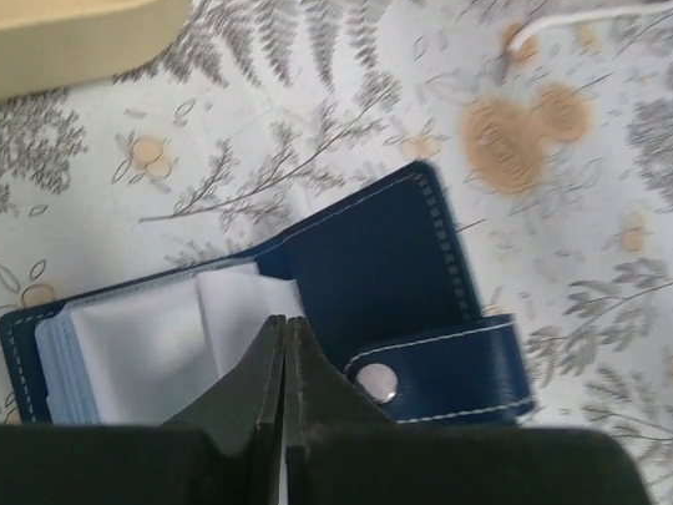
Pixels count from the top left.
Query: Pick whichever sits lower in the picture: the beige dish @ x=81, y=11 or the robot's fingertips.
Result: The robot's fingertips
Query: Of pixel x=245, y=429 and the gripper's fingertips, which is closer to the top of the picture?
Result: The gripper's fingertips
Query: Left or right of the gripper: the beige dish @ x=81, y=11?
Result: Left
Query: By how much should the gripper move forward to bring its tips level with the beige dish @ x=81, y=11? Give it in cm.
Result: 6.1 cm
